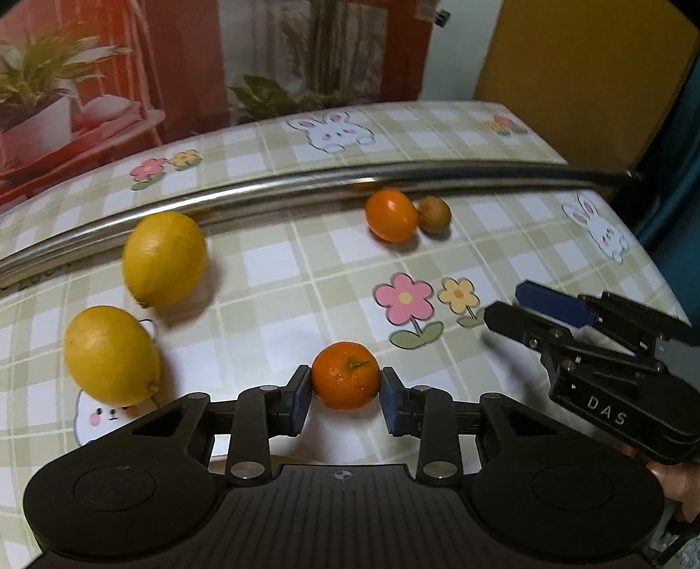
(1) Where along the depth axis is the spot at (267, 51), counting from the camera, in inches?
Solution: The spot at (267, 51) sits about 16.1 in away.
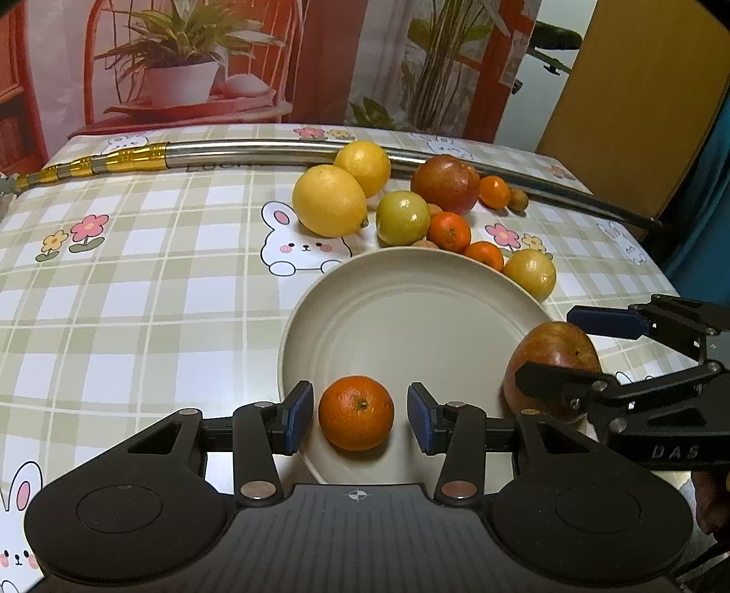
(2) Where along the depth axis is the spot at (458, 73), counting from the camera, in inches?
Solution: The spot at (458, 73) sits about 23.1 in away.
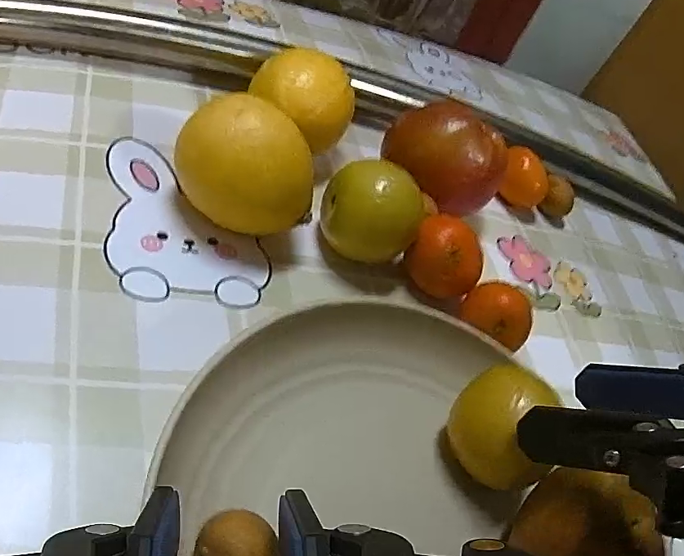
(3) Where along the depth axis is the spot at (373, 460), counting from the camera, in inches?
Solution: The spot at (373, 460) sits about 8.7 in away.
